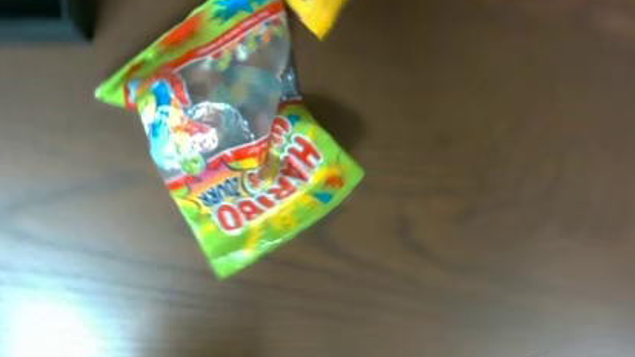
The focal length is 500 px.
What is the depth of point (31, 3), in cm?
32.7
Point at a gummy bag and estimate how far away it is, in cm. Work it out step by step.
Location: (259, 173)
Edges: (180, 24), (312, 220)
Size in pixels = sqrt((312 - 180)^2 + (220 - 24)^2) = 236 px
Real size ≈ 16.2 cm
Distance = focal length * real size / size in pixels = 500 * 16.2 / 236 = 34.3 cm
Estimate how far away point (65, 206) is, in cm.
35.8
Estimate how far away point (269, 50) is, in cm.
32.9
